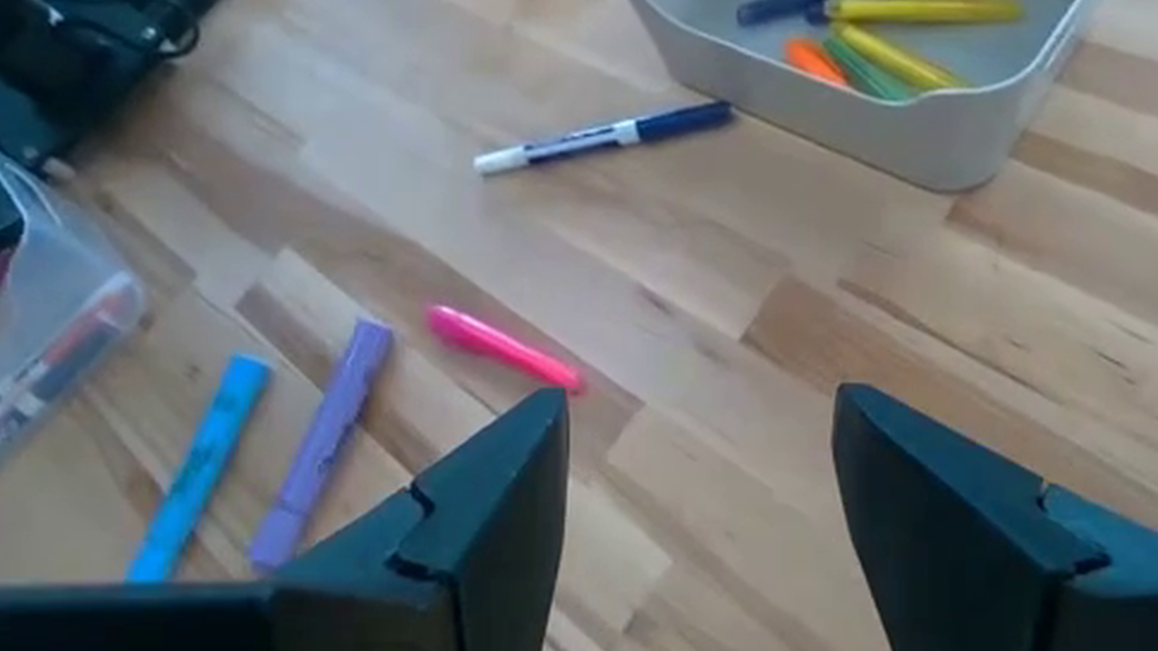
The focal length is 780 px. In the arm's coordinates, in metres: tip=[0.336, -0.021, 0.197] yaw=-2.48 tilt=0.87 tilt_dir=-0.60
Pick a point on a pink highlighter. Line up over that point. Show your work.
Pink highlighter: at (460, 329)
Spot straight below the gripper: (859, 570)
Offset right in the image ≈ -0.168 m
Offset up in the image ≈ 0.112 m
Image right, in the arm's axes = (cos(yaw), sin(yaw)) = (cos(-2.48), sin(-2.48)) = (-0.789, -0.614)
Image up, in the arm's axes = (-sin(yaw), cos(yaw)) = (0.614, -0.789)
Move = offset right × image right + offset up × image up = -0.168 × (-0.789, -0.614) + 0.112 × (0.614, -0.789) = (0.201, 0.015) m
New position = tip + move = (0.336, -0.021) + (0.201, 0.015) = (0.537, -0.006) m
Length of the move = √(0.201² + 0.015²) = 0.202 m
Lined up already (within 0.02 m)? 0.202 ≥ 0.02, so no
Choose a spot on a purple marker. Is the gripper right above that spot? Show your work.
Purple marker: at (283, 522)
Spot straight below the gripper: (859, 570)
Offset right in the image ≈ -0.254 m
Offset up in the image ≈ 0.028 m
Image right, in the arm's axes = (cos(yaw), sin(yaw)) = (cos(-2.48), sin(-2.48)) = (-0.789, -0.614)
Image up, in the arm's axes = (-sin(yaw), cos(yaw)) = (0.614, -0.789)
Move = offset right × image right + offset up × image up = -0.254 × (-0.789, -0.614) + 0.028 × (0.614, -0.789) = (0.218, 0.134) m
New position = tip + move = (0.336, -0.021) + (0.218, 0.134) = (0.554, 0.113) m
Length of the move = √(0.218² + 0.134²) = 0.256 m
Lined up (within 0.02 m)? 0.256 ≥ 0.02, so no
